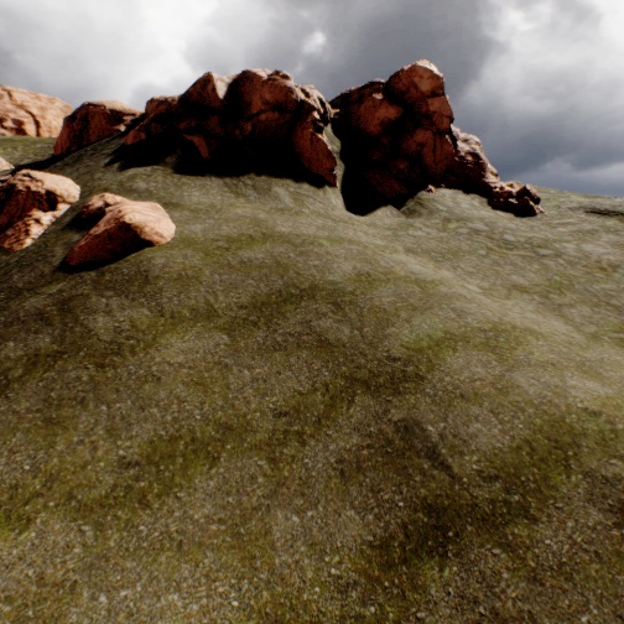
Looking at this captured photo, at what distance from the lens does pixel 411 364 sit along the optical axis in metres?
9.65

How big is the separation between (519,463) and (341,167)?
18582 millimetres

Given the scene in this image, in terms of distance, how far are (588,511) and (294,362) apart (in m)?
6.41

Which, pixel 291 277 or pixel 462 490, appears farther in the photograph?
pixel 291 277

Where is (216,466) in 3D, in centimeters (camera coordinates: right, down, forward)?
(-183, 293, 798)

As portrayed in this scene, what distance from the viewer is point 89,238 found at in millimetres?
12490

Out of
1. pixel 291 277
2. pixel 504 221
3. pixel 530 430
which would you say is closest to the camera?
pixel 530 430

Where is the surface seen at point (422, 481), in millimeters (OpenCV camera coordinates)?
(2064, 3095, 7551)

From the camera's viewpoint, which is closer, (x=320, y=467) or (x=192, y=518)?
(x=192, y=518)

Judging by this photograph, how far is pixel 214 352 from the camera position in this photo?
9957mm

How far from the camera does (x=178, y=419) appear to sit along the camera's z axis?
339 inches

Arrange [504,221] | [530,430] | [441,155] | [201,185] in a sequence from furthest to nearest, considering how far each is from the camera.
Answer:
[441,155] > [504,221] > [201,185] > [530,430]

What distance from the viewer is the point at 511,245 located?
18.6 metres

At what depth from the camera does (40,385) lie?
8.97m

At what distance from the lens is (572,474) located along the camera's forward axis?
296 inches

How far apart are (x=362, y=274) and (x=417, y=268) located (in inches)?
93.6

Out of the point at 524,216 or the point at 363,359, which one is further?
the point at 524,216

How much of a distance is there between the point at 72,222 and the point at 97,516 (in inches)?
452

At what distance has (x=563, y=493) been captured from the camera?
727 centimetres

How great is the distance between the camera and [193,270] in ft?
38.8

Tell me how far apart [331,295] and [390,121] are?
18.3 meters

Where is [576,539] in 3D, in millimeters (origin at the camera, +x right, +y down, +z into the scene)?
(4358, 3707, 6690)

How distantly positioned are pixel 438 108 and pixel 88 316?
23812mm
